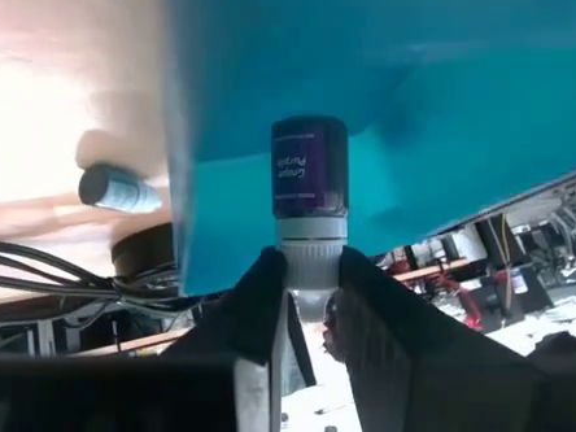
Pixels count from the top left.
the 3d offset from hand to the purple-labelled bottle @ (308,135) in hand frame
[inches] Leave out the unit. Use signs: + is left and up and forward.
+0.0, +1.4, +0.1
